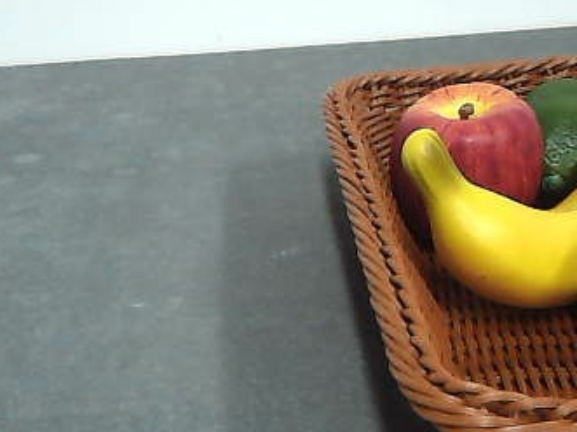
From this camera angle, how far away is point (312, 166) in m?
0.496

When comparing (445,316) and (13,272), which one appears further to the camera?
(13,272)

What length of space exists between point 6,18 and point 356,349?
0.493 m

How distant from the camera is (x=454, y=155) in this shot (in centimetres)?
34.0

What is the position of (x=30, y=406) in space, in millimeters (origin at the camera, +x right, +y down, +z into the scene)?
(-103, 76, 310)

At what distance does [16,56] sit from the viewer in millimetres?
698

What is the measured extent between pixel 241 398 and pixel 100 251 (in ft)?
0.470

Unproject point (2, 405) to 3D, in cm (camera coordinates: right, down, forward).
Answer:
(-11.4, 7.6, 31.2)

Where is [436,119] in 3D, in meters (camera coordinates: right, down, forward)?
(0.066, -0.043, 0.358)

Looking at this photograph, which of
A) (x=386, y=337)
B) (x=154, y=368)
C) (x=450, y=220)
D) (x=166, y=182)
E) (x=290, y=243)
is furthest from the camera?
(x=166, y=182)

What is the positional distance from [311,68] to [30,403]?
423 mm

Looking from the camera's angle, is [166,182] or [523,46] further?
[523,46]

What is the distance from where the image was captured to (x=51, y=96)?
0.641 meters

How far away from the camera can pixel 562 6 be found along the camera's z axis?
71.4 centimetres

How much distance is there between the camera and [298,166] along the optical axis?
19.56 inches

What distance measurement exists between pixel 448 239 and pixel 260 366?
0.308ft

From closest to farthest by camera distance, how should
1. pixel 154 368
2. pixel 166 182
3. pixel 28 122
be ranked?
1. pixel 154 368
2. pixel 166 182
3. pixel 28 122

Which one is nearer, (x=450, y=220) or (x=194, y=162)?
(x=450, y=220)

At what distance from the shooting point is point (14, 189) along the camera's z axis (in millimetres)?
486

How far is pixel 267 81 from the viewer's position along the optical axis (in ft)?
2.117

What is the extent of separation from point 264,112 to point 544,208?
0.252 meters

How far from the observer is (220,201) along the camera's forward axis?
1.505ft

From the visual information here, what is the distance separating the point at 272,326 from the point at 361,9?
42.5cm
